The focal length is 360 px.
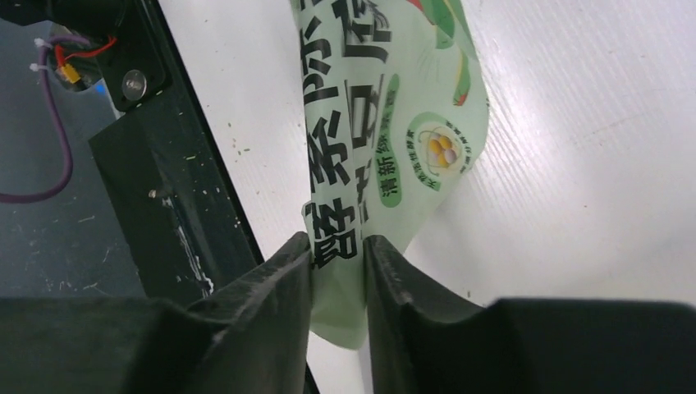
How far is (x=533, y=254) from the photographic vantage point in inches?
9.96

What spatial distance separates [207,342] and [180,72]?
13.94 inches

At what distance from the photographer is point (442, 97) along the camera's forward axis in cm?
16.3

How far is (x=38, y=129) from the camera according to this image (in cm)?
39.6

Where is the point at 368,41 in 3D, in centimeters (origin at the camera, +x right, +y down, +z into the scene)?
(0.7, -4.8, 11.0)

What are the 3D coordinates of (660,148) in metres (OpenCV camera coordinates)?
(0.205, -0.031, 0.228)

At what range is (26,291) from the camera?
16.16 inches

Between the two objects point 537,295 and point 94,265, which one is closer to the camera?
point 537,295

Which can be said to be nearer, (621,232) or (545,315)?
(545,315)

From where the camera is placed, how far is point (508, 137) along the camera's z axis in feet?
0.836

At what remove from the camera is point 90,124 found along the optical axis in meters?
0.371

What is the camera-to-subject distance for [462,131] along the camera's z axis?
175 millimetres

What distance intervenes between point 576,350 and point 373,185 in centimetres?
11.1

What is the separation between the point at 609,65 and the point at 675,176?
83mm

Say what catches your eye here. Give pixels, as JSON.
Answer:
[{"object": "bag", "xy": [386, 123]}]

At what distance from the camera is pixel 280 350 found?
7.1 cm

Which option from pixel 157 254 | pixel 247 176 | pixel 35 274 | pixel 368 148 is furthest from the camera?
pixel 35 274

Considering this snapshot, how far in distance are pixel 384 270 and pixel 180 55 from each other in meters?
0.335
